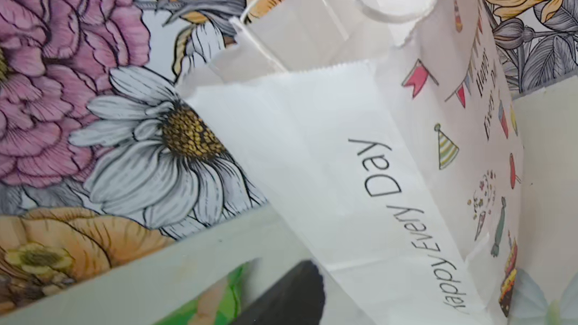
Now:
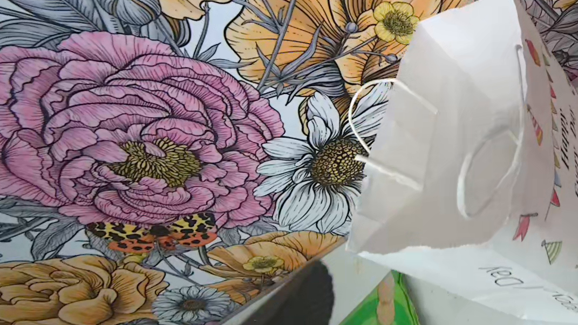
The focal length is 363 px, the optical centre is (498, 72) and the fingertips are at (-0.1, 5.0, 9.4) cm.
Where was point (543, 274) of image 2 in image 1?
[429, 179]
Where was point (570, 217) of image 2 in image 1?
[474, 134]
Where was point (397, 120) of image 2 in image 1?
[297, 13]
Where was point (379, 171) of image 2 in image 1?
[255, 47]
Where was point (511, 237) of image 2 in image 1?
[400, 79]
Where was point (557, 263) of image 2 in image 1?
[447, 173]
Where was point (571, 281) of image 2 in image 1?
[460, 219]
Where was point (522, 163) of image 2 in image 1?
[432, 16]
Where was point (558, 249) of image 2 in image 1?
[452, 153]
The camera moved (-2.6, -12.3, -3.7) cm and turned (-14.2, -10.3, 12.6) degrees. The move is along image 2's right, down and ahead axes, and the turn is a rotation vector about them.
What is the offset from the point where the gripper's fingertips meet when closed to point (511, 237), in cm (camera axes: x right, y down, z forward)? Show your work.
Same point in image 1: (400, 79)
Lens distortion: small
Corrected for the turn = (400, 79) rotated by (14.2, 10.3, -12.6) degrees = (460, 3)
Shift in y = 3 - 237 = -234 px
Pixels from centre = 3 - 72 = -69 px
Depth = (focal length × move down - pixels from centre × move ahead) / shift = (363 × (-12.3) - (-69) × (-3.7)) / (-234) = (-4464.9 - 255.3) / (-234) = -4720.2 / (-234) = 20.2 cm
Right of the camera ≈ 0.7 cm
Down from the camera ≈ 8.6 cm
From the fingertips = (right, down, depth) - fingertips = (0.7, 8.6, 20.2) - (-0.1, 5.0, 9.4) = (0.8, 3.6, 10.8) cm
If I closed now, would that point be between the fingertips? no
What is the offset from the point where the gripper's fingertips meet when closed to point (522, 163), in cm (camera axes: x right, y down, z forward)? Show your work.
Same point in image 1: (432, 16)
Lens distortion: small
Corrected for the turn = (432, 16) rotated by (14.2, 10.3, -12.6) degrees = (474, -69)
Shift in y = -69 - 163 = -232 px
Pixels from centre = -69 - 72 = -141 px
Depth = (focal length × move down - pixels from centre × move ahead) / shift = (363 × (-12.3) - (-141) × (-3.7)) / (-232) = (-4464.9 - 521.7) / (-232) = -4986.6 / (-232) = 21.5 cm
Right of the camera ≈ 1.4 cm
Down from the camera ≈ 5.0 cm
From the fingertips = (right, down, depth) - fingertips = (1.4, 5.0, 21.5) - (-0.1, 5.0, 9.4) = (1.5, 0.0, 12.1) cm
If I closed now, would that point be between the fingertips? no
